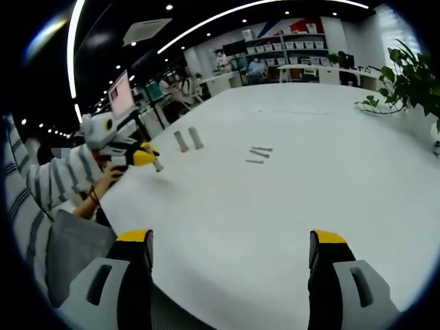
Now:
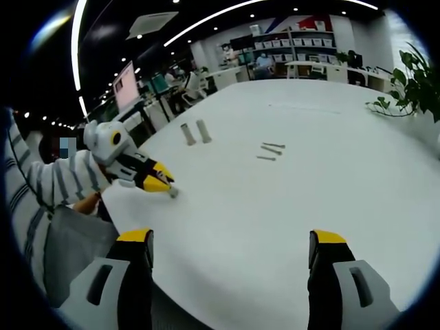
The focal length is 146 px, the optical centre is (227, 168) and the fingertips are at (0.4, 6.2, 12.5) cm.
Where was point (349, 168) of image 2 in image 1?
[338, 167]
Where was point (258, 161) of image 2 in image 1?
[249, 164]
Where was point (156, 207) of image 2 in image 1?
[153, 210]
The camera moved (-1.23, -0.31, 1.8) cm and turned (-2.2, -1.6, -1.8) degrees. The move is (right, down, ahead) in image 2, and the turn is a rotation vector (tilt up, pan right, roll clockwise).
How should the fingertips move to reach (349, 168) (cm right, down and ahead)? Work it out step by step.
Same point in image 1: (338, 167)
Lens distortion: too large to triangulate
Depth by eye ≈ 19.8 cm
Right of the camera ≈ 22.4 cm
Down from the camera ≈ 0.0 cm
From the fingertips = (right, down, depth) - fingertips = (22.4, 0.0, 19.8) - (0.4, 6.2, 12.5) = (22.0, -6.2, 7.3) cm
Between the fingers? no
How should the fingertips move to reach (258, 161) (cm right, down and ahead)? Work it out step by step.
Same point in image 1: (249, 164)
Lens distortion: small
Corrected for the turn = (249, 164) rotated by (2.2, 1.6, 1.8) degrees = (253, 159)
Disparity in x = 253 - 258 = -5 px, too small to triangulate
Depth by eye ≈ 28.3 cm
Right of the camera = (x - centre x) · depth / focal length = (258 - 227) · 28.3 / 146 = 6.0 cm
Down from the camera = (y - centre y) · depth / focal length = (161 - 168) · 28.3 / 146 = -1.4 cm
From the fingertips = (right, down, depth) - fingertips = (6.0, -1.4, 28.3) - (0.4, 6.2, 12.5) = (5.6, -7.6, 15.8) cm
Between the fingers? no
